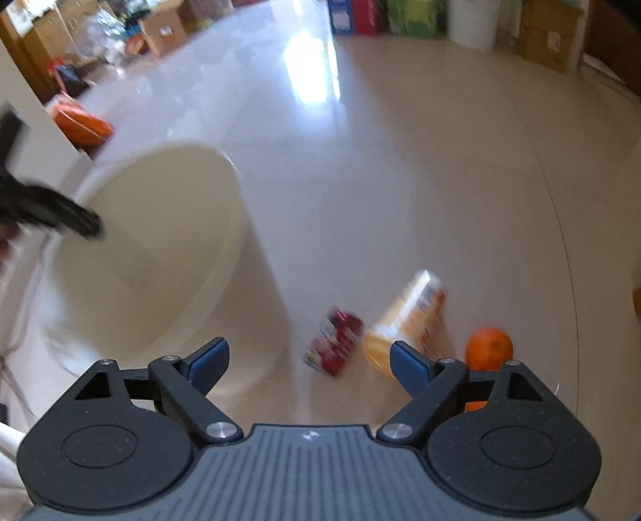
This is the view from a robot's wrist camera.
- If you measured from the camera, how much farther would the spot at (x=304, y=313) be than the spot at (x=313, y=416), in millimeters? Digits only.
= 68
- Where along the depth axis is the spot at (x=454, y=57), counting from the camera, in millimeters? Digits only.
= 744
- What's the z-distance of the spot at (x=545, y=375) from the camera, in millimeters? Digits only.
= 346
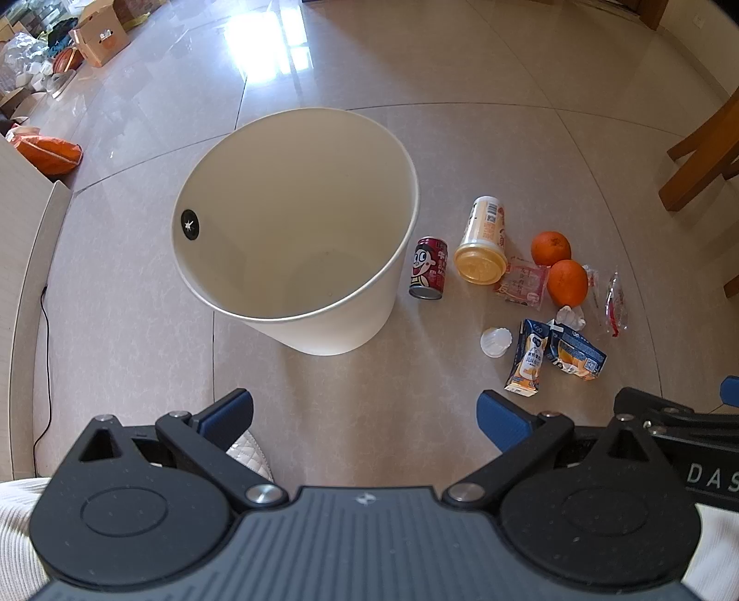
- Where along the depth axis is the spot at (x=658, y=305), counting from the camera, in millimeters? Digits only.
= 478
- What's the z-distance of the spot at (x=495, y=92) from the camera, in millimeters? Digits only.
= 647
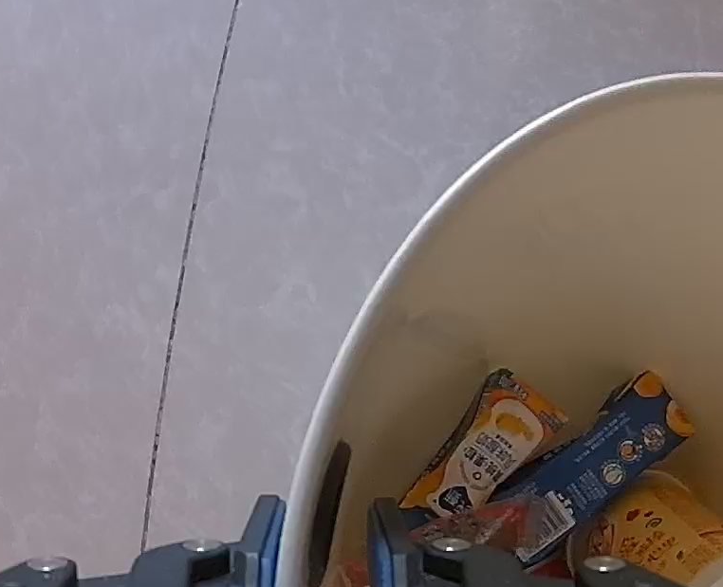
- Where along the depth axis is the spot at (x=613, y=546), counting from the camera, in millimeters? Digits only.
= 308
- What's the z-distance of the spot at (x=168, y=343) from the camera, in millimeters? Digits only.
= 387
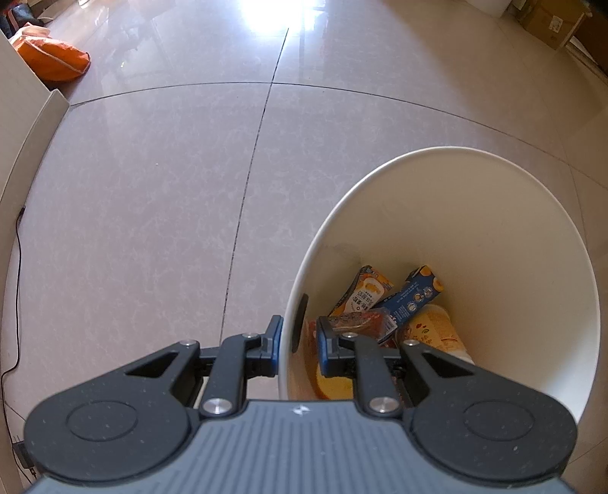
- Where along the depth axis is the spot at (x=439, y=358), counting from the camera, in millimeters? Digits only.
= 83
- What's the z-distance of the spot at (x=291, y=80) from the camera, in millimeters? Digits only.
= 459
